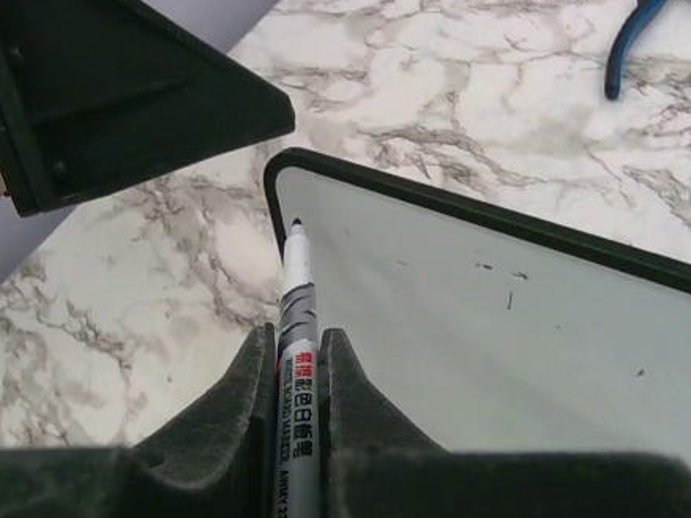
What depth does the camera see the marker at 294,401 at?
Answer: 114 mm.
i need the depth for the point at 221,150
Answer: 187 mm.
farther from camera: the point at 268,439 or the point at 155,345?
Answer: The point at 155,345.
